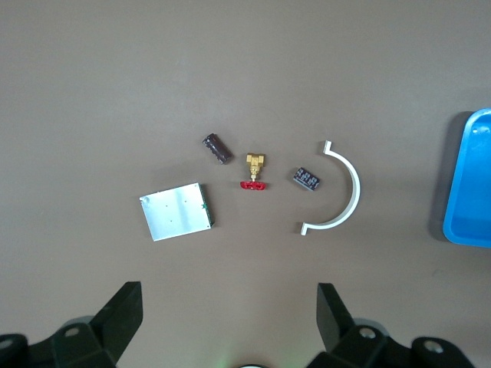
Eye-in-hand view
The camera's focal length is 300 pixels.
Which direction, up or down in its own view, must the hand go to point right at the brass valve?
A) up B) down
A) up

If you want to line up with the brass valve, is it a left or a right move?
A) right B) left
A) right

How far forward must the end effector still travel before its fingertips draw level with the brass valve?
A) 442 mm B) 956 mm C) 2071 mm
A) 442 mm

